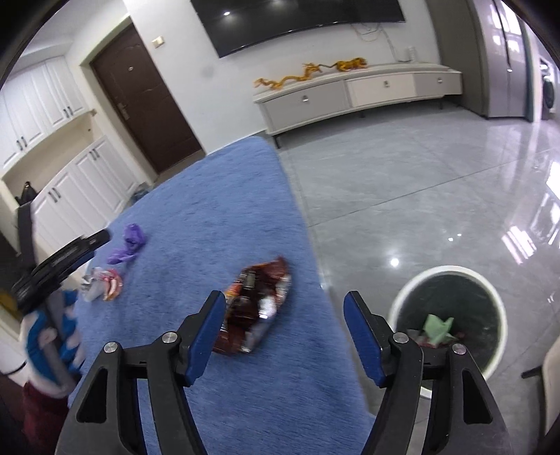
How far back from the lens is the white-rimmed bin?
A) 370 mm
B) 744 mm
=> A
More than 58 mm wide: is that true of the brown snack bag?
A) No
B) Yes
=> A
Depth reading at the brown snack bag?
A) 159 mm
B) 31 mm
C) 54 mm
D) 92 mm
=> A
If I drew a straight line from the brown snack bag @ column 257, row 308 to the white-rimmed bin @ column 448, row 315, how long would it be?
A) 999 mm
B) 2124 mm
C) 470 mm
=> C
